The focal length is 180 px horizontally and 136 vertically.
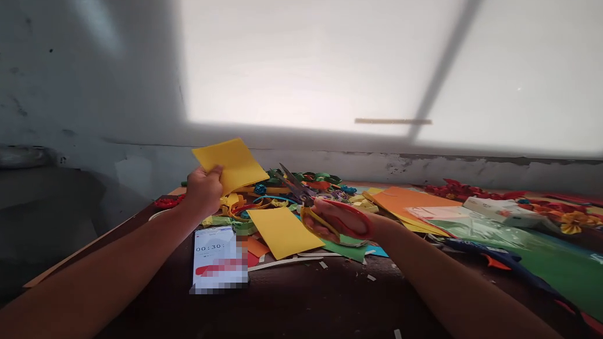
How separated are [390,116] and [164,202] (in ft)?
2.775

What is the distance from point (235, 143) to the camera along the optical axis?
1.181 feet

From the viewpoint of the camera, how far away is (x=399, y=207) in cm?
54.3

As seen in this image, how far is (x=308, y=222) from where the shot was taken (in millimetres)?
308

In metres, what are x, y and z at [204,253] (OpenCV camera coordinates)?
(-0.155, 0.179, 0.266)

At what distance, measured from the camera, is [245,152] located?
14.42 inches

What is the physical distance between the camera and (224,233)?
326 millimetres

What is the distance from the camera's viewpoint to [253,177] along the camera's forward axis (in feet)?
1.078

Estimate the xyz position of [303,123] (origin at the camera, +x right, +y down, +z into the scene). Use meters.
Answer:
(0.004, -0.239, 0.734)

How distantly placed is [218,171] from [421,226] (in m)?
0.477

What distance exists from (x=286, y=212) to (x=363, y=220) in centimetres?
17.5

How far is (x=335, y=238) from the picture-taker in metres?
0.289

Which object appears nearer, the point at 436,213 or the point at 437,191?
the point at 436,213

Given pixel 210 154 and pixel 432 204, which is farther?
pixel 432 204

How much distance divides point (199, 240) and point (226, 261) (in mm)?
77

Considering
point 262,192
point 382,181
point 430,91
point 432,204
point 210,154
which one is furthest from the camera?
point 382,181

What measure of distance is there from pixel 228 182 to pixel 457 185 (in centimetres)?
83.0

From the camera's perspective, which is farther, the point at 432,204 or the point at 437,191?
the point at 437,191

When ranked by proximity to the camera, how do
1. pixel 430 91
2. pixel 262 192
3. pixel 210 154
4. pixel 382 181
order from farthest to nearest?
pixel 382 181 → pixel 430 91 → pixel 262 192 → pixel 210 154

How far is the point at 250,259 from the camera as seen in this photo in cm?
27.8

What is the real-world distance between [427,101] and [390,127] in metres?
0.161

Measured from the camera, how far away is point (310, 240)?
33.5cm

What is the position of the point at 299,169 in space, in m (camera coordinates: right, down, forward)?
(-0.013, 0.001, 0.864)
